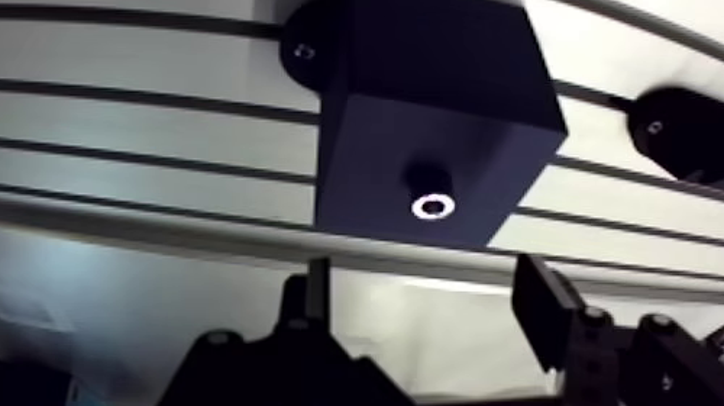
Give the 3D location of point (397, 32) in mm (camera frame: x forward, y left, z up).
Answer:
(184, -13, 58)

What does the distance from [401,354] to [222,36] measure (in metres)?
0.360

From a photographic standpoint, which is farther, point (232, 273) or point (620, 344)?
point (232, 273)

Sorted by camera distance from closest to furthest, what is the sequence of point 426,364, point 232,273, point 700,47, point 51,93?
point 700,47 → point 51,93 → point 232,273 → point 426,364

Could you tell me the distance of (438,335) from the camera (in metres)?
0.468

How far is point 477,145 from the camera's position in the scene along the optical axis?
18.1 cm

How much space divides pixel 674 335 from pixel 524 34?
0.128 m

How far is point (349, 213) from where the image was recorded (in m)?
0.213

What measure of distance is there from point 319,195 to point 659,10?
0.167 metres

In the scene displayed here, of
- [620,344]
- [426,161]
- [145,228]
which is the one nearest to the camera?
[620,344]

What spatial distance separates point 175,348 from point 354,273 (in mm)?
238

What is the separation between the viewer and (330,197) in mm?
204

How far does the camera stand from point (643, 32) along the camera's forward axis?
0.218m

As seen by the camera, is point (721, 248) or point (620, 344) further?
point (721, 248)

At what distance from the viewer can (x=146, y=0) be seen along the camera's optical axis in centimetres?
20.9

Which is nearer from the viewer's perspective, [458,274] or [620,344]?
[620,344]

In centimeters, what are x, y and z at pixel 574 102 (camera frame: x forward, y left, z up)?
(25.7, -10.5, 5.0)

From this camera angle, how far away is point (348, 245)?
37.1 cm

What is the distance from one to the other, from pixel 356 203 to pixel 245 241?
177 mm

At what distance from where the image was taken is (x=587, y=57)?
9.13 inches

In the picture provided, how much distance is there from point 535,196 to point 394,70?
17.9cm

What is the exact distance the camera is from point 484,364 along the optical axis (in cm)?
53.4

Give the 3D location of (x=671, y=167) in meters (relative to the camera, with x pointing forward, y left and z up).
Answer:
(0.251, -0.158, 0.019)
